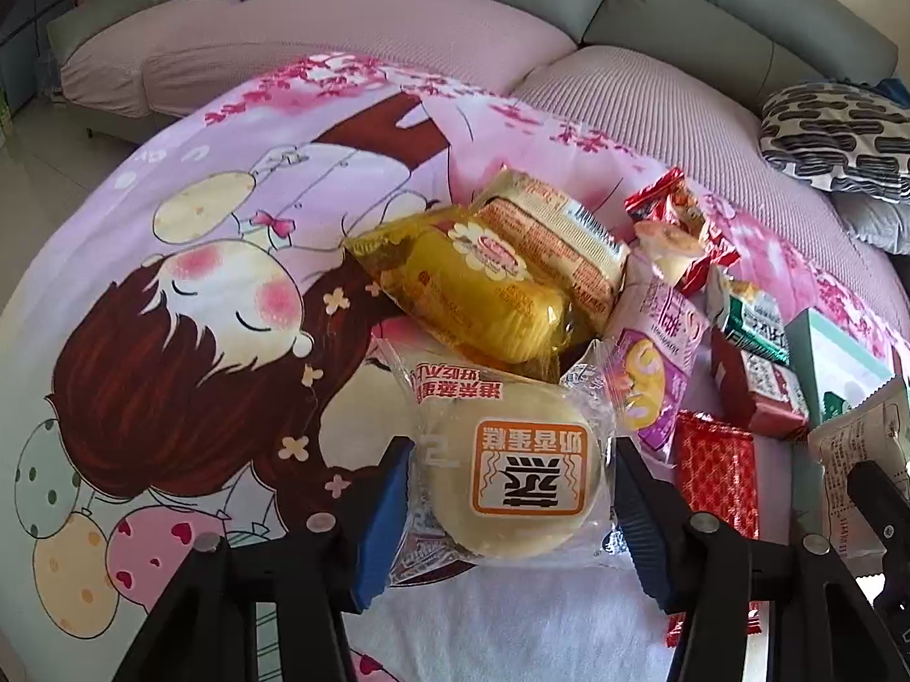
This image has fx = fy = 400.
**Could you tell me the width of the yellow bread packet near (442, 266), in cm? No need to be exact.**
5 centimetres

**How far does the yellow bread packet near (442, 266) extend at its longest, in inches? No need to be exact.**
4 inches

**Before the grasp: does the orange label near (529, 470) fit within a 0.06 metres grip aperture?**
yes

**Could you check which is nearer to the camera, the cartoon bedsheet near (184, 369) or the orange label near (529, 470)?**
the orange label

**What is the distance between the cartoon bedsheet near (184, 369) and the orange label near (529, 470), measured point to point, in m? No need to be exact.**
0.16 metres

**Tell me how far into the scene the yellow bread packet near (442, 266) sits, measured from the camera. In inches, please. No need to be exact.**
6 inches

